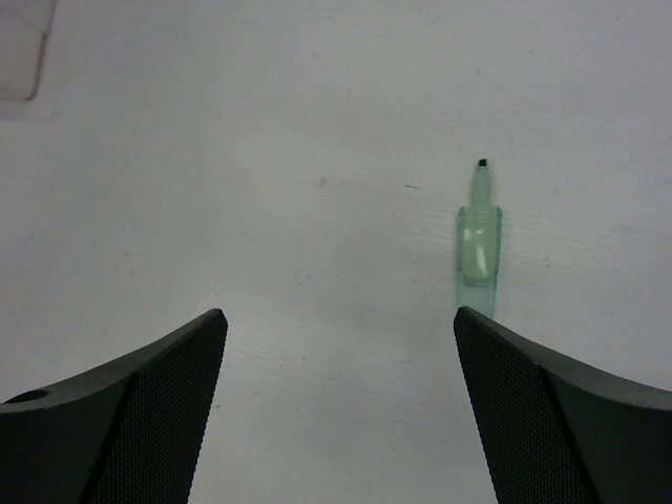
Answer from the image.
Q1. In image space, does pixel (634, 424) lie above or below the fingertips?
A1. below

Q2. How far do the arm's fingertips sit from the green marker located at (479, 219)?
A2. around 5.6 inches

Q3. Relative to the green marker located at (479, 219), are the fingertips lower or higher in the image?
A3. lower

